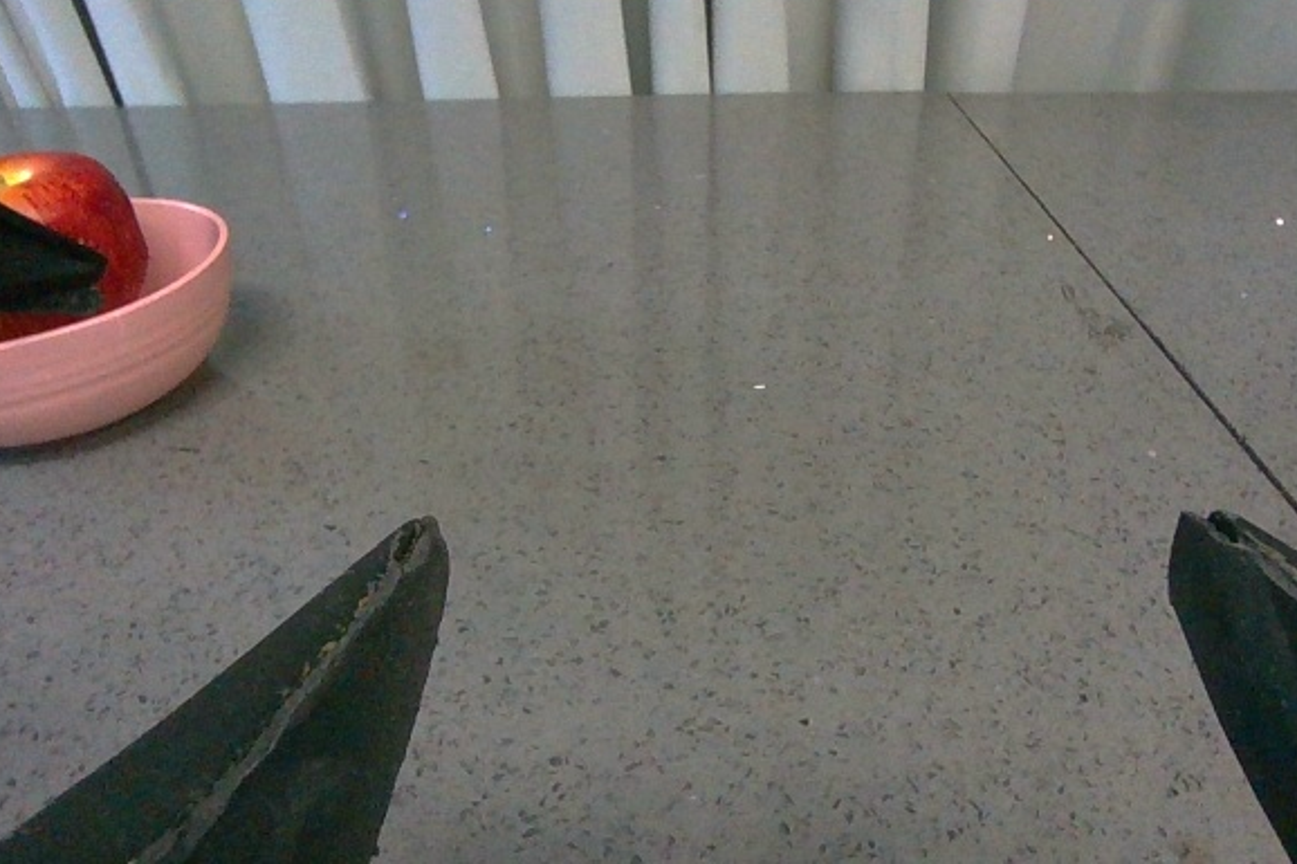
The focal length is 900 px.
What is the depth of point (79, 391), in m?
0.296
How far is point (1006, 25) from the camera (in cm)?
70.5
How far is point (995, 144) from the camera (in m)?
0.607
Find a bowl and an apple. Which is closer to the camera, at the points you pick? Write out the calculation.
Bowl: at (70, 380), depth ≈ 29.1 cm
Apple: at (66, 191), depth ≈ 33.2 cm
Compare the depths: 29.1 < 33.2
Closer to the camera: bowl
